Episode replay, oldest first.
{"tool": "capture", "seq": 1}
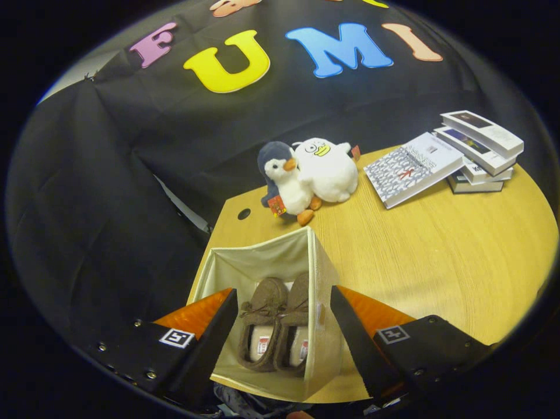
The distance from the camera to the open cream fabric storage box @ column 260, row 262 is 32.5cm.
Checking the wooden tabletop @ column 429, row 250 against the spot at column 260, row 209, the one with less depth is the wooden tabletop @ column 429, row 250.
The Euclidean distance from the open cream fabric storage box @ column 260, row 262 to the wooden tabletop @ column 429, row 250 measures 33.5cm.
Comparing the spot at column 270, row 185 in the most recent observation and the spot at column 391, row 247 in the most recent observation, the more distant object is the spot at column 270, row 185 in the most recent observation.
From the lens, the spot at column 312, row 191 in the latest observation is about 50.8cm away.
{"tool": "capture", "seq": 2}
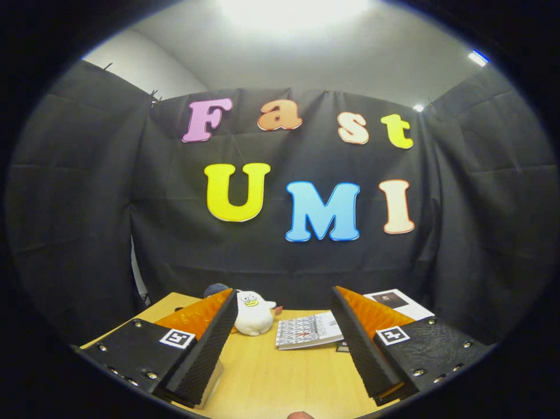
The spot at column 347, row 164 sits 90.0cm from the camera.
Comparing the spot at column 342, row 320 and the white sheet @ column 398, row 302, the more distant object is the white sheet @ column 398, row 302.
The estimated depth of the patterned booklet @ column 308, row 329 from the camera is 50.7cm.
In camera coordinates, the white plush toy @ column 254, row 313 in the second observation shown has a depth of 55.6cm.
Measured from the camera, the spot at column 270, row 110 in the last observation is 94.5cm away.
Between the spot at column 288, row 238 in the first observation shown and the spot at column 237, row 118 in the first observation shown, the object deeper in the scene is the spot at column 237, row 118 in the first observation shown.
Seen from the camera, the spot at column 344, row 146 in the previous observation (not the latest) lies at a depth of 49.9cm.
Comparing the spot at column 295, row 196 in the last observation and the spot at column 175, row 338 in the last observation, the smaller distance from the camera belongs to the spot at column 175, row 338 in the last observation.
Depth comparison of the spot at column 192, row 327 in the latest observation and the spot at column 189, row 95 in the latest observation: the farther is the spot at column 189, row 95 in the latest observation.
